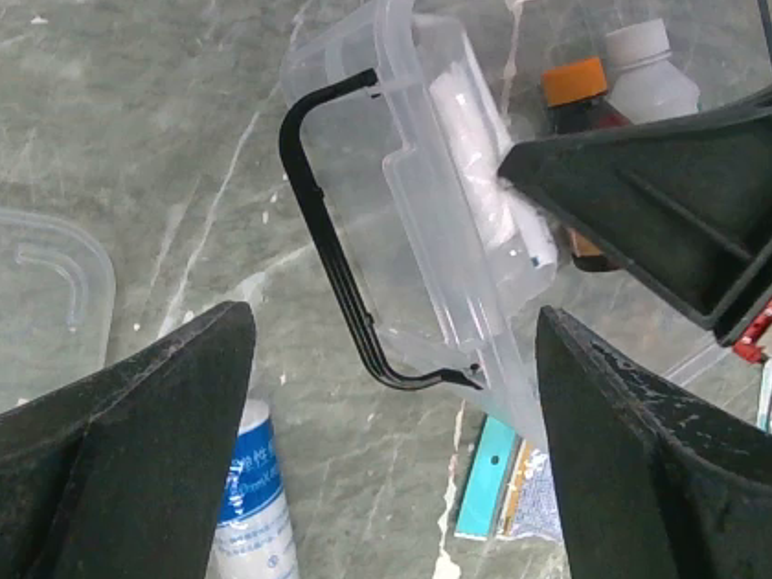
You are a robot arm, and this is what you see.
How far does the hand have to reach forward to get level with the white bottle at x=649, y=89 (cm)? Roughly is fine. That'd be 20 cm.
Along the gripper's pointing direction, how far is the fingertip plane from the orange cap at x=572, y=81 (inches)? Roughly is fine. About 7 in along the axis.
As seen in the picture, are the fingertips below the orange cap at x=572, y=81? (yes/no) Yes.
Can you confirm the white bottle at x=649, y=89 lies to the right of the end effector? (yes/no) yes
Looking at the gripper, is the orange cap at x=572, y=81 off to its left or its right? Looks like right.
